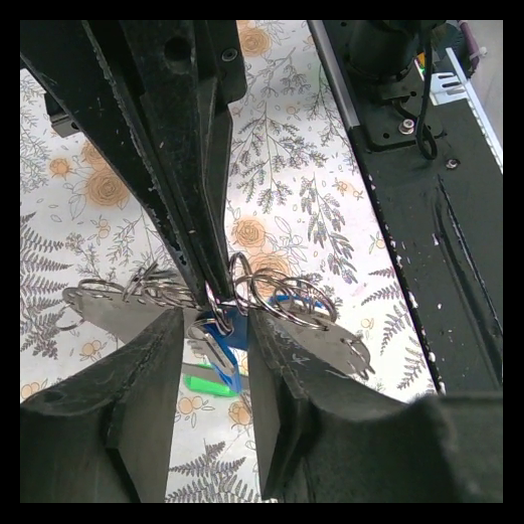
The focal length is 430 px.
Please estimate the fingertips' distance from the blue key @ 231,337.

1.4 cm

